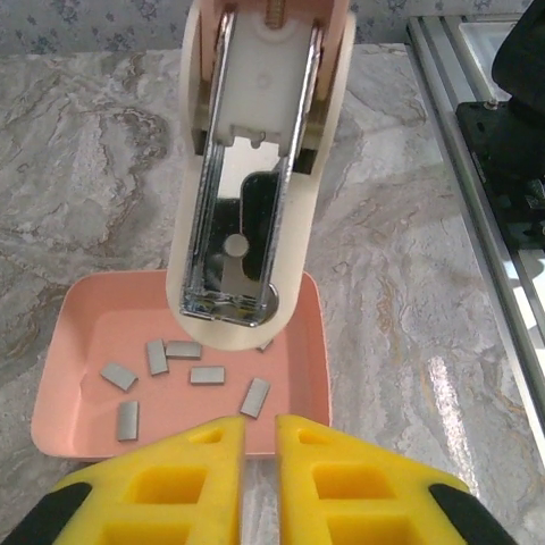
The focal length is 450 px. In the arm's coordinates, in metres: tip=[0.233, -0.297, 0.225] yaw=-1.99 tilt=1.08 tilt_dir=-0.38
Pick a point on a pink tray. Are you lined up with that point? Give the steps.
Pink tray: pixel (66, 399)
Going straight down, the gripper lands at: (286, 541)
Offset right in the image: about -0.147 m
Offset up in the image: about 0.084 m
Image right, in the arm's axes = (cos(yaw), sin(yaw)) = (cos(-1.99), sin(-1.99)) = (-0.407, -0.913)
Image up, in the arm's axes = (-sin(yaw), cos(yaw)) = (0.913, -0.407)
Move = offset right * image right + offset up * image up = -0.147 * (-0.407, -0.913) + 0.084 * (0.913, -0.407) = (0.137, 0.100) m
Goal = tip + move = (0.233, -0.297) + (0.137, 0.100) = (0.370, -0.197) m
Distance to move = sqrt(0.137^2 + 0.100^2) = 0.170 m
Lined up (within 0.02 m)? 0.170 >= 0.02, so no
